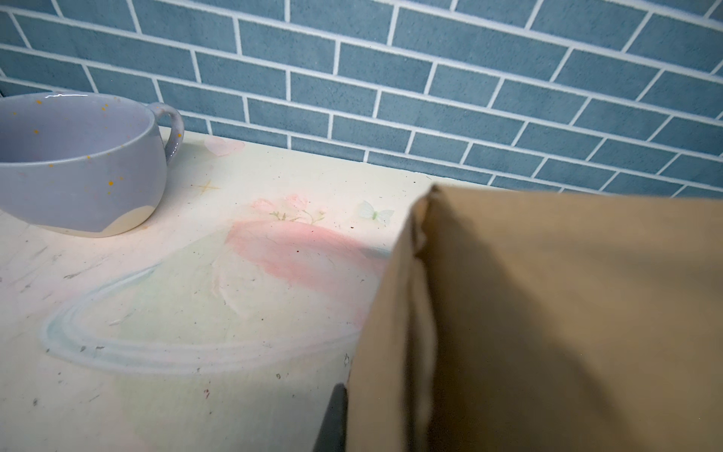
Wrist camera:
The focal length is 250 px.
Input: Ranking the point at (56, 183) and the point at (329, 223) by distance from the camera, which comes out farther?
Output: The point at (329, 223).
Input: What is the depth value of the point at (509, 95)?
Output: Approximately 35.6 centimetres.
Input: Need to know if the point at (210, 207) is further from the camera than the point at (565, 180). Yes or no?
Output: No.
Input: How much farther into the scene does the point at (257, 244) lie than the point at (151, 397)?
Output: Approximately 9.5 centimetres.
Input: If I drew a straight line from the point at (565, 180) to the point at (151, 397), how long would it be?
Output: Approximately 59.6 centimetres.
